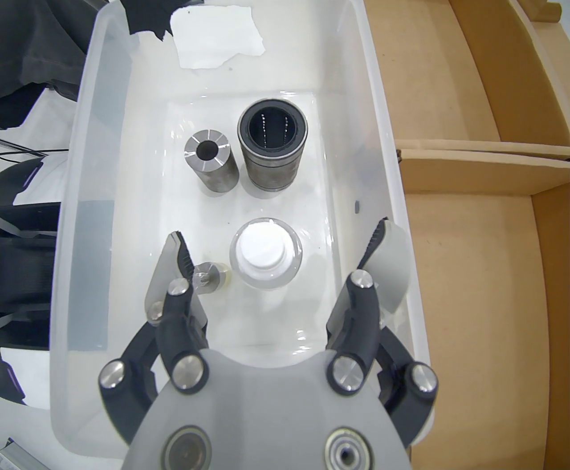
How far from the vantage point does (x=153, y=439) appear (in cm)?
4.5

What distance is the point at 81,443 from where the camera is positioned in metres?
0.097

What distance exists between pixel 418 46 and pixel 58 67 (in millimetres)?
551

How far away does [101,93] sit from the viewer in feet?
0.453

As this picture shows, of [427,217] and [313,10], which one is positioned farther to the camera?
[427,217]

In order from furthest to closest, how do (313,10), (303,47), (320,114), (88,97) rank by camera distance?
1. (320,114)
2. (303,47)
3. (313,10)
4. (88,97)

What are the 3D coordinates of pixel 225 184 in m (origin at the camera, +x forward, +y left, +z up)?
(0.200, 0.049, 0.041)

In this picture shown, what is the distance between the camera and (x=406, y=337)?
0.355 feet

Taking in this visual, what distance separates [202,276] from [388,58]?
0.319 meters

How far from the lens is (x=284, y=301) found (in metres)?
0.201

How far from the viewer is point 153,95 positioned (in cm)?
22.4

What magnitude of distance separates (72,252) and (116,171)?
0.238 feet

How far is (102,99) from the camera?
13.9cm

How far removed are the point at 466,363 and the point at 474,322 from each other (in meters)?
0.040

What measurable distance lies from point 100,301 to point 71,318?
0.089ft

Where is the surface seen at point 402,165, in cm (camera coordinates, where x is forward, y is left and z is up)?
(16.0, -9.7, 4.8)

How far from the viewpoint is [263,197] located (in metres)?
0.217

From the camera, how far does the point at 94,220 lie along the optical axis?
0.428 ft

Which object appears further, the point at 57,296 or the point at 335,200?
the point at 335,200

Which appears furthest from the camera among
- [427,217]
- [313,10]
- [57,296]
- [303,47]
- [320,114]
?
[320,114]

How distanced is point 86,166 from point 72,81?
0.392 metres

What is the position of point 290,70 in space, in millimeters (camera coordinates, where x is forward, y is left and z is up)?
(208, -13, 159)

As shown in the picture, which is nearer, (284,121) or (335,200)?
(284,121)
